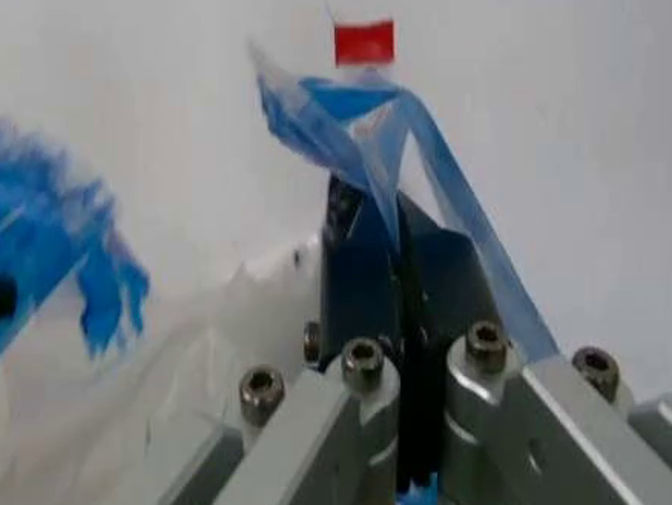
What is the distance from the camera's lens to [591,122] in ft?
1.172

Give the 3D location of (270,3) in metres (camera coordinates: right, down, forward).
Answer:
(-0.057, -0.162, 0.423)

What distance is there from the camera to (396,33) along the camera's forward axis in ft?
1.285

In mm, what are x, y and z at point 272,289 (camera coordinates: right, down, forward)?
(-58, 24, 452)

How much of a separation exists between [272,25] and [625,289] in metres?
0.323

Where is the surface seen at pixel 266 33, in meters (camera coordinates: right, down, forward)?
(-0.062, -0.145, 0.429)

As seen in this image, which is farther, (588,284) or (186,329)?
(186,329)

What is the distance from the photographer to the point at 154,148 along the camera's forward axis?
0.491 meters

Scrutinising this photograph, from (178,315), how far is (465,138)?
31.4cm

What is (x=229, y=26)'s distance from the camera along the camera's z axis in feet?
1.442

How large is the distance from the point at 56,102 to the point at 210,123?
196 mm

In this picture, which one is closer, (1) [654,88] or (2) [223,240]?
(1) [654,88]

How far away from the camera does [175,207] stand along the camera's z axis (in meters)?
0.495

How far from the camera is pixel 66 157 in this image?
0.534 metres

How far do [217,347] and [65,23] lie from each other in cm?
29.6

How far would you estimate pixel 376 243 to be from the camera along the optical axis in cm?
12.2

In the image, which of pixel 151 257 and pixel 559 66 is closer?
pixel 559 66

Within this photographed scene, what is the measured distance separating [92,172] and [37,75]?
0.335 ft

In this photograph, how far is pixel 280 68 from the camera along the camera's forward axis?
16.96 inches

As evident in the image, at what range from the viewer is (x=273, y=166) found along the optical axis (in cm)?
45.0

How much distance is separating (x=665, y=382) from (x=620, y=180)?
11.9 centimetres
